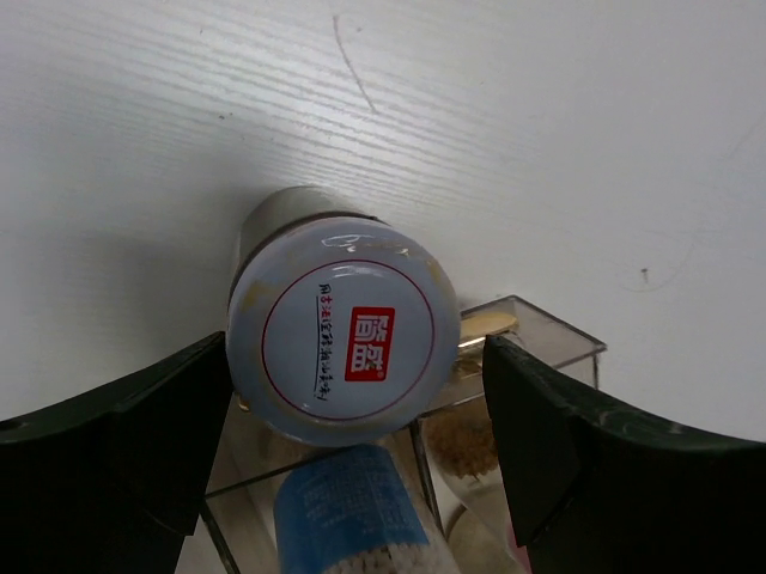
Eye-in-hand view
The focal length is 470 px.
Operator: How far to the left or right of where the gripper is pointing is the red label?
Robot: right by 0.5 centimeters
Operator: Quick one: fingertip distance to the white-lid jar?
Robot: approx. 3.3 centimeters
